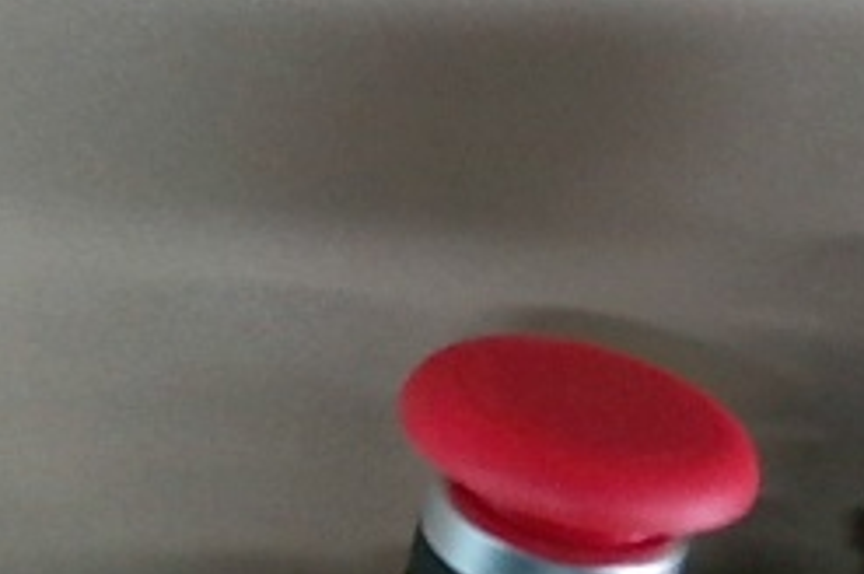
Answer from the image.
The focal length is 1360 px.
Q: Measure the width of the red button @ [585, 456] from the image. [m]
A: approx. 0.035 metres
